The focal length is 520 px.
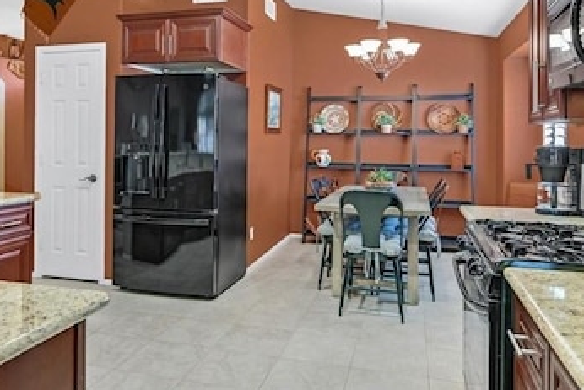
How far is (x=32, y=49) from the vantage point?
4.57 m

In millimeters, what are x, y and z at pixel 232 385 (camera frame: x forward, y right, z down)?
(2799, -315, 962)

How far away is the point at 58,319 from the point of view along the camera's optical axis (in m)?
1.13

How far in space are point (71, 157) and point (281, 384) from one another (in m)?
2.84

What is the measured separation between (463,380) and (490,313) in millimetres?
1233

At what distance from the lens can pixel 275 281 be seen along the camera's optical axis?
474 cm

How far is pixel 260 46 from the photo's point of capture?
500 centimetres

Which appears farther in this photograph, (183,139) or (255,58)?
(255,58)

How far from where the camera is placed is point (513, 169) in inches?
225

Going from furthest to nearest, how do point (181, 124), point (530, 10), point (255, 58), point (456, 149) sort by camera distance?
point (456, 149) → point (255, 58) → point (181, 124) → point (530, 10)

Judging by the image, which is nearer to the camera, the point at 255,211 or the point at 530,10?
the point at 530,10

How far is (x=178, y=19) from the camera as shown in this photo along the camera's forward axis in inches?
162

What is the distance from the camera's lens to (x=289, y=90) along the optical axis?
6239 mm

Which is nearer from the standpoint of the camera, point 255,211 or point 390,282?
point 390,282

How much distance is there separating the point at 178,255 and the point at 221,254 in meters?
0.35

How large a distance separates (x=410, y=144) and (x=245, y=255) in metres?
2.52

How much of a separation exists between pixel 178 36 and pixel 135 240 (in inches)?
66.6

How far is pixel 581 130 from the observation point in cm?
317

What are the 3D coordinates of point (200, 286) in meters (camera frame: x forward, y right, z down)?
(4.15, -0.72, 0.69)

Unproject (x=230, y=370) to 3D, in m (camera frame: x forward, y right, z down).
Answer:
(2.97, -0.34, 0.94)

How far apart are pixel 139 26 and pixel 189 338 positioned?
8.32 ft

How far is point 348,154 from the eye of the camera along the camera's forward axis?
6.36 m

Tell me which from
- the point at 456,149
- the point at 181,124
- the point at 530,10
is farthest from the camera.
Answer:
the point at 456,149
